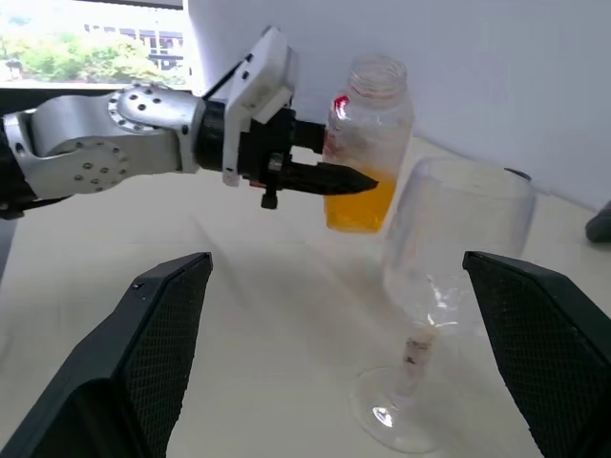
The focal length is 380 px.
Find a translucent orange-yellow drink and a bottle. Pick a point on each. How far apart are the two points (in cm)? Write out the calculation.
Translucent orange-yellow drink: pixel (355, 212), depth: about 31.2 cm
Bottle: pixel (369, 123), depth: about 26.2 cm
Difference in the image plane: about 6.0 cm
Depth difference = 31.2 - 26.2 = 5.0 cm
Distance = sqrt(difference in the image plane^2 + depth difference^2) = sqrt(6.0^2 + 5.0^2) = 7.8 cm
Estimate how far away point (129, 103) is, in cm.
26.3
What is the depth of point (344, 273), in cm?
37.9
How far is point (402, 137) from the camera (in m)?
0.270
